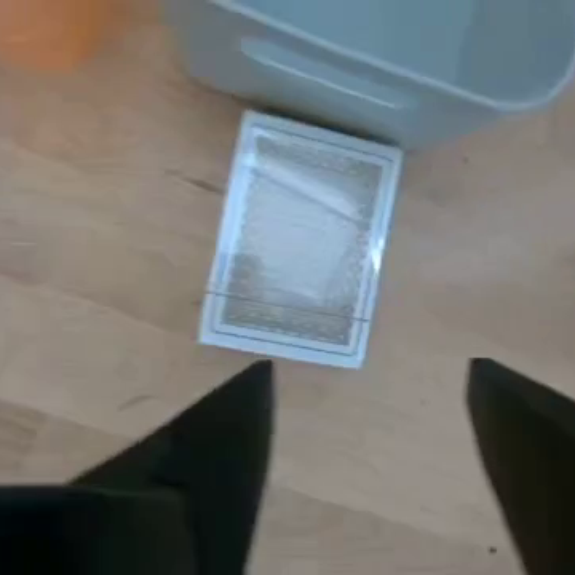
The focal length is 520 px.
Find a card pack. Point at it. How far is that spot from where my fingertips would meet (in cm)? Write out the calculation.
Where the fingertips would meet: at (370, 378), depth ~ 10.9 cm
Card pack: at (304, 254), depth ~ 23.0 cm
Forward = object depth - fingertip depth = 23.0 - 10.9 = 12.1 cm
Right of the fingertips ~ -1.7 cm
Down from the fingertips ~ -3.4 cm
Distance = sqrt(forward**2 + right**2 + down**2) = sqrt(12.1**2 + (-1.7)**2 + (-3.4)**2) = 12.7 cm
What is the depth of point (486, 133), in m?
0.251
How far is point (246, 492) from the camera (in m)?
0.082
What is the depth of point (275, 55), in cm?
15.9
